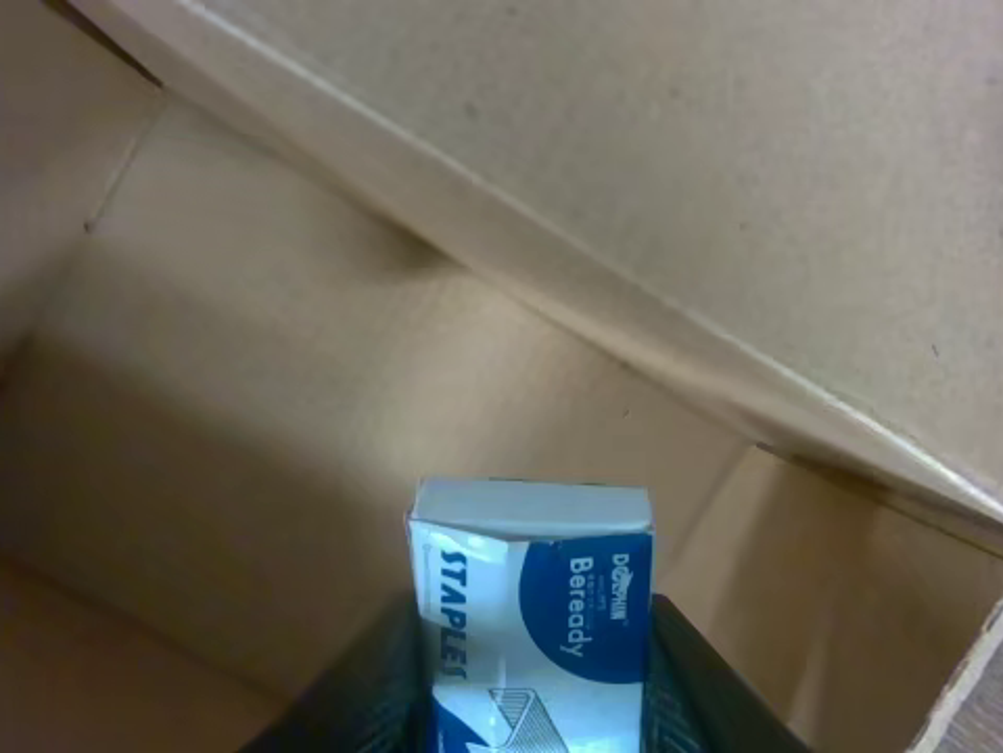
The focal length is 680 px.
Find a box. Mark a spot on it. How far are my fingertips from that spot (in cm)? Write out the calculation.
Where the fingertips would meet: at (531, 623), depth ≈ 9.5 cm
Box: at (527, 551), depth ≈ 7.8 cm
Forward = object depth − fingertip depth = 7.8 − 9.5 = -1.7 cm
Right of the fingertips ≈ 0.0 cm
Down from the fingertips ≈ -1.4 cm
Distance = √(forward² + right² + down²) = √((-1.7)² + 0.0² + (-1.4)²) = 2.2 cm
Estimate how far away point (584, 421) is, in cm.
19.0
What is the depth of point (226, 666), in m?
0.186
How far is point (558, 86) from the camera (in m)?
0.090
